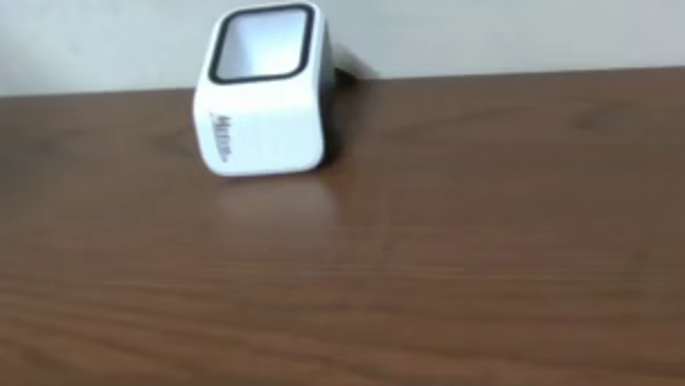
Distance from camera to the spot at x=138, y=71: does it exceed 30 cm? Write 1 for yes and 0 for no.
1
Say how far the spot at x=21, y=75 is from the spot at x=469, y=109. Report lengths in centimeters.
approximately 45.8 cm
Checking: how far is the spot at x=573, y=127 from my camera right now in centimeters?
approximately 51.4 cm
Judge whether the spot at x=386, y=208 lies more than 20 cm away from the camera. Write 1 for yes and 0 for no.
1
dist the spot at x=386, y=208 to the spot at x=618, y=283 in centimeters?
approximately 15.3 cm
I'm trying to tell which is farther from the camera, the spot at x=21, y=75 or the spot at x=469, y=109.
the spot at x=21, y=75
what is distance of the spot at x=246, y=165 to the camera
Report lengths in centimeters.
approximately 52.2 cm
What distance is the spot at x=618, y=283 from the camera at in centimeters?
approximately 36.7 cm
